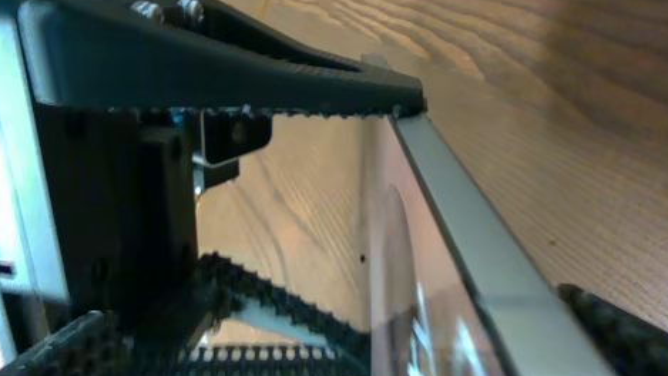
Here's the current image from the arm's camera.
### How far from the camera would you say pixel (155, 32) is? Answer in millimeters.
82 mm.

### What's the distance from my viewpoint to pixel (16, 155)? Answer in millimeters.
85 mm.

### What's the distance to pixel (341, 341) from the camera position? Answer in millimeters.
142 mm.

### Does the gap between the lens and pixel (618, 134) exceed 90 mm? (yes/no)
Yes.

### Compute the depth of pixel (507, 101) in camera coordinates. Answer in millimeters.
266 mm.

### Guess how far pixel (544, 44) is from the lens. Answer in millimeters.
251 mm.

